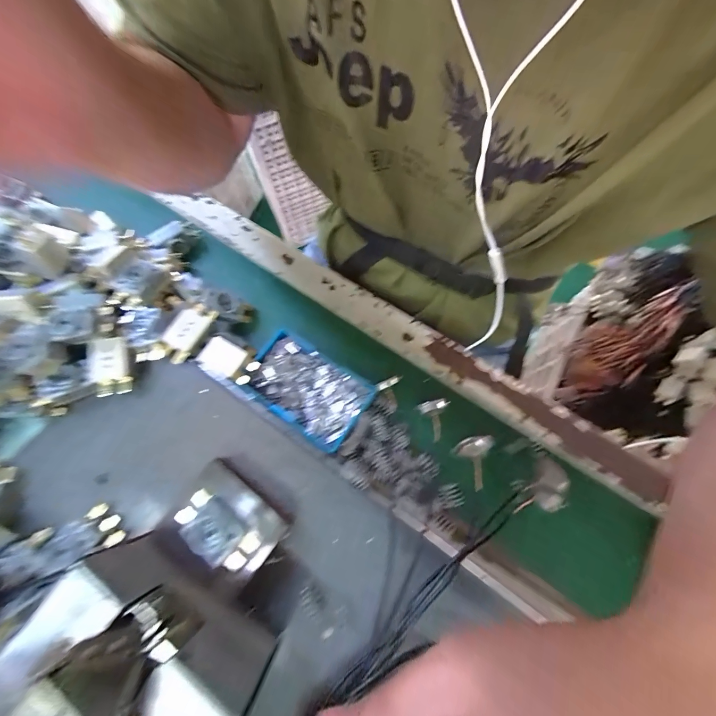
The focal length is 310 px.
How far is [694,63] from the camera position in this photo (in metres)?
0.121

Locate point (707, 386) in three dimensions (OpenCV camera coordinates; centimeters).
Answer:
(59.4, 4.9, 53.0)

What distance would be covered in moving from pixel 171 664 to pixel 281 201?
1.081m

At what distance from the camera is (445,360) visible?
1.051ft

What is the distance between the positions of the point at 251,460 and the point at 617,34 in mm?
334

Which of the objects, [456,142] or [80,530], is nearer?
[456,142]

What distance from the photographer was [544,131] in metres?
0.166

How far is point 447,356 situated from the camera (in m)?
0.321

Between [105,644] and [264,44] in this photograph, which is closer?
[105,644]

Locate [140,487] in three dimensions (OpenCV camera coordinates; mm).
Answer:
(-184, 110, 265)

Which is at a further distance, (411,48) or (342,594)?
(342,594)

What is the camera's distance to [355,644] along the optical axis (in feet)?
0.728

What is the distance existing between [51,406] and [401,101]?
374mm

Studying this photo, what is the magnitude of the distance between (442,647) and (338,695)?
5.75 inches

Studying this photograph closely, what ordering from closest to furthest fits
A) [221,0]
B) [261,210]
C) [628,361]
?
[221,0] → [628,361] → [261,210]

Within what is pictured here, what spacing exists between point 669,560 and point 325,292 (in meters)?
0.326

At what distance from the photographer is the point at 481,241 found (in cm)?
24.7

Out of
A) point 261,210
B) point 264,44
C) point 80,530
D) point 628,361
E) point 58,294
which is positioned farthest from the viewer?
point 261,210

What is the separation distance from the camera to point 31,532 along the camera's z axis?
0.253 metres

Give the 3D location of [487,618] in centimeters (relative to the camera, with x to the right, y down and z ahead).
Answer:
(9.7, 19.4, 23.3)

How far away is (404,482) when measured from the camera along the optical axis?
0.278 metres

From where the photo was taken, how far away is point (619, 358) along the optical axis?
1.994ft

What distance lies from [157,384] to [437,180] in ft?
0.964
